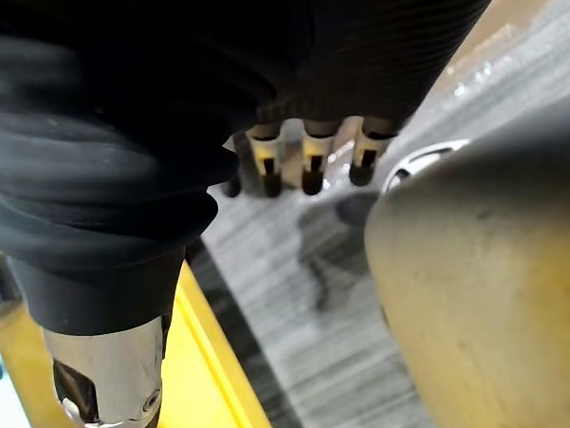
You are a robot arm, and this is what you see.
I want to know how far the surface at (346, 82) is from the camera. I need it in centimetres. That's 11.2 centimetres.
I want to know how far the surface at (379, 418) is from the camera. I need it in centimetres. That's 57.4 centimetres.
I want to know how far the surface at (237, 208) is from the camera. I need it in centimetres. That's 65.3 centimetres.
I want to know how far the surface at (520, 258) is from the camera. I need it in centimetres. That's 9.6 centimetres.
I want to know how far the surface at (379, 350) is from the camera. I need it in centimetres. That's 57.4 centimetres.
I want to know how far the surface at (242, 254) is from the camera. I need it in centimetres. That's 64.9 centimetres.
